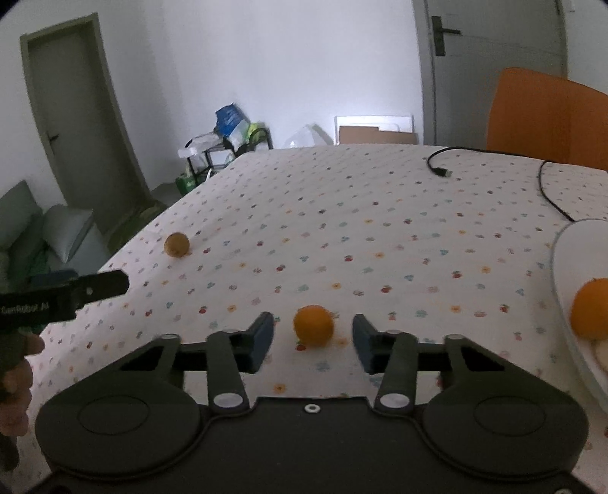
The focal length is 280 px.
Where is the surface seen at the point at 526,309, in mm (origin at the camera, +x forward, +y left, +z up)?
(155, -150, -40)

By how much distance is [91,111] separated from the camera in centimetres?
163.2

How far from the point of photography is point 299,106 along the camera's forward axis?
5.238ft

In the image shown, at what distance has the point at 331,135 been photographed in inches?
64.55

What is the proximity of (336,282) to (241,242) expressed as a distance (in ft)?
0.374

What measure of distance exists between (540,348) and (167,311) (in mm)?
282

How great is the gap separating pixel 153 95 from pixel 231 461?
8.530 ft

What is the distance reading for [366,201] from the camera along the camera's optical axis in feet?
0.976

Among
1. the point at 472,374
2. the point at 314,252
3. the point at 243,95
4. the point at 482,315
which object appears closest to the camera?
the point at 472,374

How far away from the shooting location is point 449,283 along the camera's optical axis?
19.1 centimetres

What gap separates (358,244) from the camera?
24.6 centimetres

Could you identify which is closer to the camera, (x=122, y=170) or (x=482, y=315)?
(x=482, y=315)

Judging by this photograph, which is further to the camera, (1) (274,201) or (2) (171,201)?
(2) (171,201)

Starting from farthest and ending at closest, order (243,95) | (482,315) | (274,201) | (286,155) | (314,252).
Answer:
(243,95)
(286,155)
(274,201)
(314,252)
(482,315)

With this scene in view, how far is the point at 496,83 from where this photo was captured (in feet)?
3.491

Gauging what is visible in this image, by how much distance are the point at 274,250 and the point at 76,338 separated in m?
0.225

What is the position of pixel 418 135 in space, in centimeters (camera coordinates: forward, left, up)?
(144.8, -60.1, 66.4)

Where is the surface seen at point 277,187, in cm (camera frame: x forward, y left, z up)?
(36.5, 4.7, 8.5)

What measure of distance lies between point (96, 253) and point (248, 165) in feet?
4.215

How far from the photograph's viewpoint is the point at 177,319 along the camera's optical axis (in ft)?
0.678

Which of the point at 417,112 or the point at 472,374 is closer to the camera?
the point at 472,374

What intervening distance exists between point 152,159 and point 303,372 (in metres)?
2.707

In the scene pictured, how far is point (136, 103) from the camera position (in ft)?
6.247
